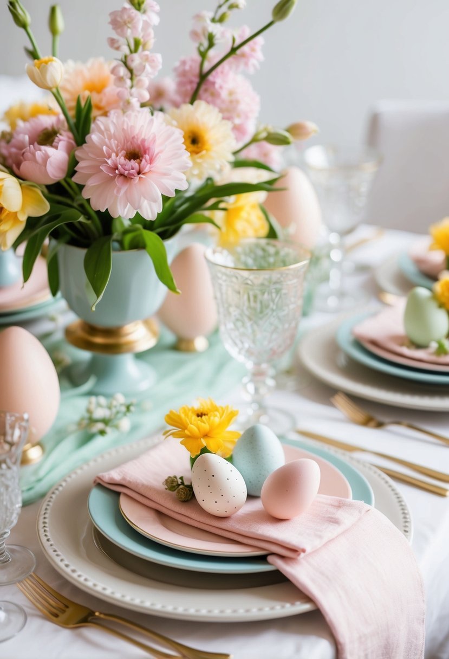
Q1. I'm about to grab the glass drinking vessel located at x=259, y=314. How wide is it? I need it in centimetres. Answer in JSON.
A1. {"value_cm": 8.9}

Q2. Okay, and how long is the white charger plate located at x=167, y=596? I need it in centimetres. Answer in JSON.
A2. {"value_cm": 30.4}

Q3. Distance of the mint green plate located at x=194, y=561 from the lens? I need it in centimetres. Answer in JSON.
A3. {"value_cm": 95.4}

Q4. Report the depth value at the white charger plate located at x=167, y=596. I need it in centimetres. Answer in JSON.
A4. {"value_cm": 92.5}

